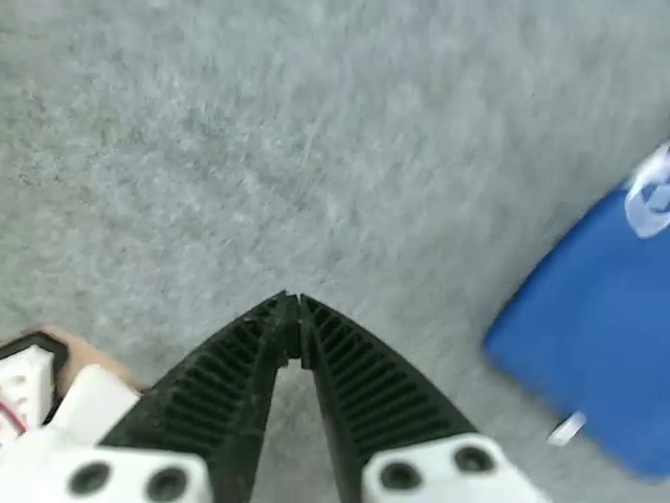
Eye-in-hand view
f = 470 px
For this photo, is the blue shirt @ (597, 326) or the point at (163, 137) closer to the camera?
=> the point at (163, 137)
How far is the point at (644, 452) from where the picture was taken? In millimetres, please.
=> around 279 mm
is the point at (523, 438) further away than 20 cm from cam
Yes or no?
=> yes
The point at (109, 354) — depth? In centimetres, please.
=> around 21.9 cm
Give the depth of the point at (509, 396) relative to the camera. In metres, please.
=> around 0.261 m
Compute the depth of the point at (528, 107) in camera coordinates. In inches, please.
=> around 8.6 in
